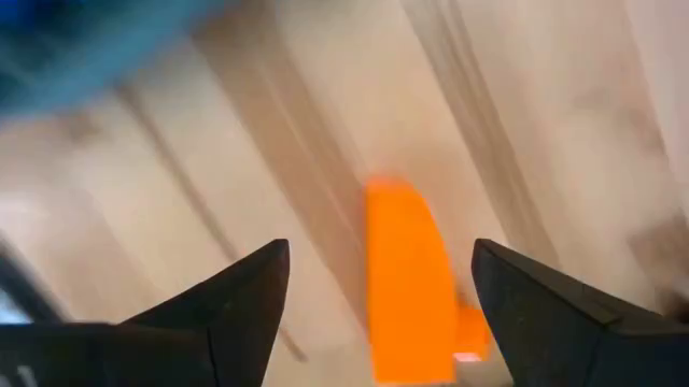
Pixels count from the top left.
Input: How long would a straight line from the blurred orange block at (409, 281) to the table at (538, 108) be (inches)? Format: JSON
Output: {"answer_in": 4.1}
Input: how far is the point at (421, 122) from the point at (238, 277) in real life
(Unit: inches) Format: JSON
Output: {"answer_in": 4.8}
Input: How far into the scene is the point at (389, 138), counting from the camera (inches)? Format: JSON
Output: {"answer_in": 6.7}
Input: Would the table at (538, 108) be more than 5 inches from the camera in this shot? Format: JSON
Output: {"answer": true}
Input: What is the depth value of the blurred orange block at (409, 281) (inches)? Format: JSON
Output: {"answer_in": 6.6}
Input: please estimate depth for the point at (421, 122)
(Unit: inches) Format: JSON
Output: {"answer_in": 6.7}
Input: Which has more distance from the camera: the point at (238, 277) or the point at (529, 103)? Format: JSON
Output: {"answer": "point at (529, 103)"}
